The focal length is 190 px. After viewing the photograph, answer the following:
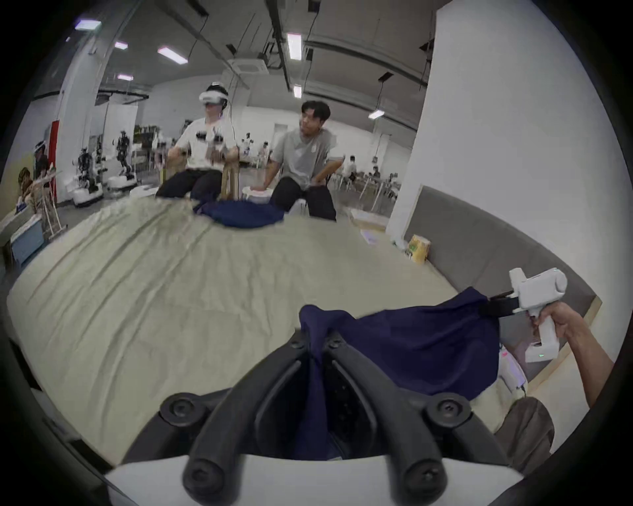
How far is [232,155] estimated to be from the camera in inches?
42.82

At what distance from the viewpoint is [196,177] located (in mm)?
1061

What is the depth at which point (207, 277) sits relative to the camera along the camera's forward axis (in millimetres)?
444

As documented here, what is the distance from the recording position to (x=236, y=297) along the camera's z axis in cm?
41.4

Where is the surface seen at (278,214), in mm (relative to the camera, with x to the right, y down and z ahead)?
(-190, -195, 901)

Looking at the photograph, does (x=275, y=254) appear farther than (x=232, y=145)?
No

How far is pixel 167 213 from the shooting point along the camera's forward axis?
0.702 m

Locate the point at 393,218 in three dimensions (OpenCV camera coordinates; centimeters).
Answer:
(67.7, -31.5, 156.2)

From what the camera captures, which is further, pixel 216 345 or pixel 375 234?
pixel 375 234

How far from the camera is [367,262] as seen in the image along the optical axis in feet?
2.409

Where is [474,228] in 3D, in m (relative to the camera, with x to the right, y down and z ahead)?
(0.695, -0.112, 0.629)

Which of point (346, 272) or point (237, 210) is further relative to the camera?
point (237, 210)

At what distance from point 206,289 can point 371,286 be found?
48.7 cm

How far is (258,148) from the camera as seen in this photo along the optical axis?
6.796 meters

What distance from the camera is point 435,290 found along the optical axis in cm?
66.1

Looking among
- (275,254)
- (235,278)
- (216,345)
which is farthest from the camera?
(275,254)

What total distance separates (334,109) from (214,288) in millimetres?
8347

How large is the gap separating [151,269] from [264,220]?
0.523 meters

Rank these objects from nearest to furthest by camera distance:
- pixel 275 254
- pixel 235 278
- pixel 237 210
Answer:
pixel 235 278
pixel 275 254
pixel 237 210

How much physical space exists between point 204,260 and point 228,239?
6.30 inches

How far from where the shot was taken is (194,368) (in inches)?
9.45

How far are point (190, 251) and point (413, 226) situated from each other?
1.173 m

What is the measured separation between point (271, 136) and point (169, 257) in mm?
7943
